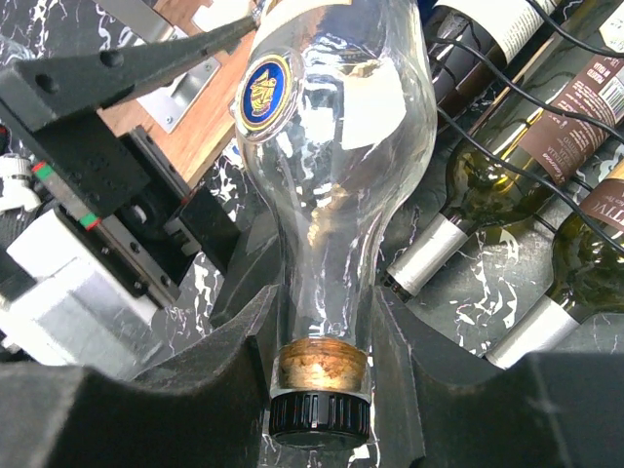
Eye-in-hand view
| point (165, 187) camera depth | 24.3 centimetres. |
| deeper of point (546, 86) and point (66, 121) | Point (546, 86). |
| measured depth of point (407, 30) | 16.4 centimetres. |
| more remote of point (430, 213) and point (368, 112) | Point (430, 213). |
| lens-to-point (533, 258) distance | 32.4 centimetres. |
